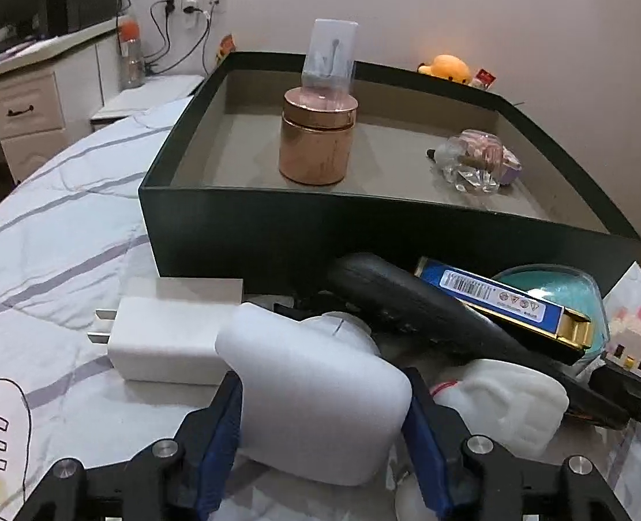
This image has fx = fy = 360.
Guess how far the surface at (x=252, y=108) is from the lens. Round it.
about 31 cm
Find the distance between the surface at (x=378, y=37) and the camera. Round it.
about 113 cm
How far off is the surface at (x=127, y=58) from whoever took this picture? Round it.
about 100 cm
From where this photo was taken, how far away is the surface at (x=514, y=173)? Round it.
about 26 cm
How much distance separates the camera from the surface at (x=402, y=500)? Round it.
about 9 cm
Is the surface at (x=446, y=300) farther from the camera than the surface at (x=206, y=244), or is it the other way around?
the surface at (x=206, y=244)
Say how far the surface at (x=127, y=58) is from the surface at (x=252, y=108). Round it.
about 111 cm
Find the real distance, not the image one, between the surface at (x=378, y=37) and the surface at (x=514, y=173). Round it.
about 116 cm
